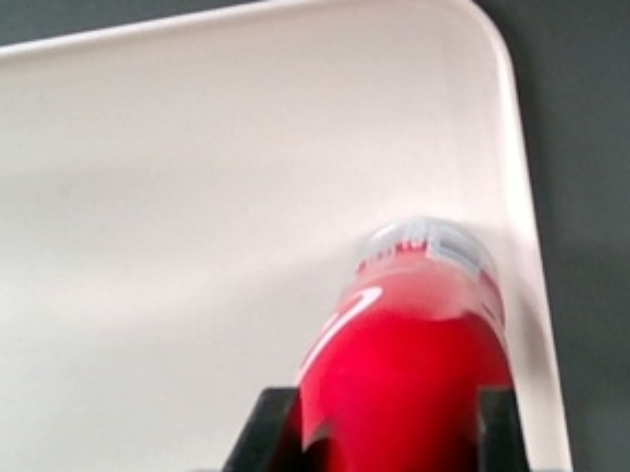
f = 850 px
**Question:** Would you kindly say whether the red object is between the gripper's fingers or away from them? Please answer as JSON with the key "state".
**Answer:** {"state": "between the fingers"}

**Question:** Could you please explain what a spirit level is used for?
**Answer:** A spirit level is used to check whether a surface is perfectly horizontal or vertical.

**Question:** Kindly provide the distance between the bottle at (399,376) and point (305,322).
**Answer:** Approximately 15.1 cm

**Question:** Tell me which of point (84,202) and the bottle at (399,376) sits nearer to the lens.
**Answer:** The bottle at (399,376)

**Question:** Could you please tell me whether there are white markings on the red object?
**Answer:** Yes, there are white markings.

**Question:** Tell me how far it is between point (206,184) and point (311,374).
**Answer:** Approximately 14.4 cm

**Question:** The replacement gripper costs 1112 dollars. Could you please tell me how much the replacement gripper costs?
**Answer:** The replacement gripper costs 1112 dollars.

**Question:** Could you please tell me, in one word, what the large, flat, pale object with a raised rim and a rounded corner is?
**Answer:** Tray

**Question:** 20 cm: is point (206,184) farther than that from the camera? Answer yes or no.
**Answer:** Yes

